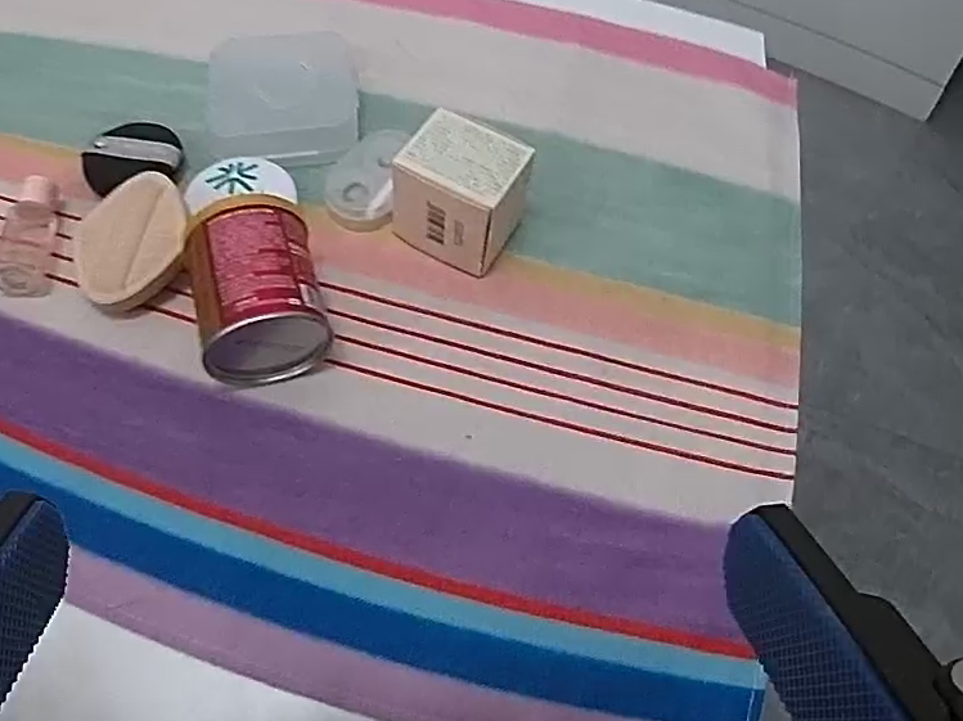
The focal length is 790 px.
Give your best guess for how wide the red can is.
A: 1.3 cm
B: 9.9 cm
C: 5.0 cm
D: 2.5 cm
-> C
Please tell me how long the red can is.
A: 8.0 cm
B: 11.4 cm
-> A
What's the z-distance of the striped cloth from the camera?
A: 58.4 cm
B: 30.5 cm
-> B
